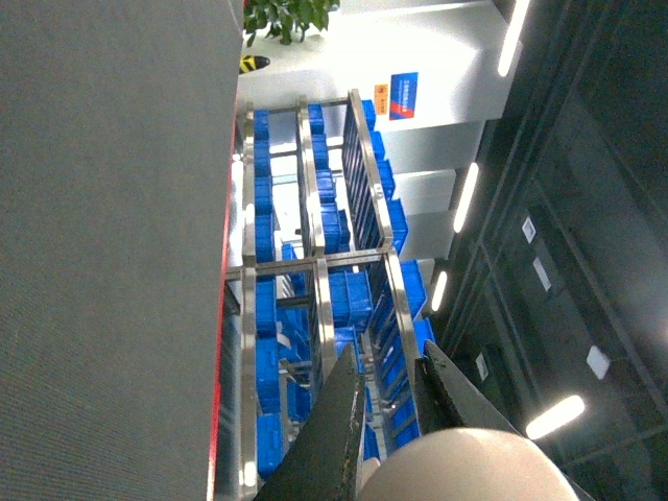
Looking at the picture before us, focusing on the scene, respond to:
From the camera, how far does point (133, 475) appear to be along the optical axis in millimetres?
377

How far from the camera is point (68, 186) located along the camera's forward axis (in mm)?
316

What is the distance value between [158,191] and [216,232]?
0.246m

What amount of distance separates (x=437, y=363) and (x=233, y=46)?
1.131 metres

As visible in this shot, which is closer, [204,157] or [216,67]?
[204,157]

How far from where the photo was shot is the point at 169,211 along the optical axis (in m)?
0.525

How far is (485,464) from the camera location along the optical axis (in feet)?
0.210

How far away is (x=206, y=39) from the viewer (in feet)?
2.582

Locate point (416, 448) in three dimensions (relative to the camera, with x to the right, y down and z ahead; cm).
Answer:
(1.6, 4.2, 9.2)

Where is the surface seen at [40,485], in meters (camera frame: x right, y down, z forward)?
(-0.191, 0.142, 0.260)

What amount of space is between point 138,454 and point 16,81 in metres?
0.322

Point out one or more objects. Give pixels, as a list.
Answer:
- steel-framed rack (314, 272)

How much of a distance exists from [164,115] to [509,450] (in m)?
0.579

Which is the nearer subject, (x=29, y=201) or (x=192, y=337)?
(x=29, y=201)

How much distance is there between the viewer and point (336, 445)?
0.067 m

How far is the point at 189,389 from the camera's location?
1.746 feet

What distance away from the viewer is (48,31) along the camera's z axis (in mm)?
308

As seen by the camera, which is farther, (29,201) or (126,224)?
(126,224)
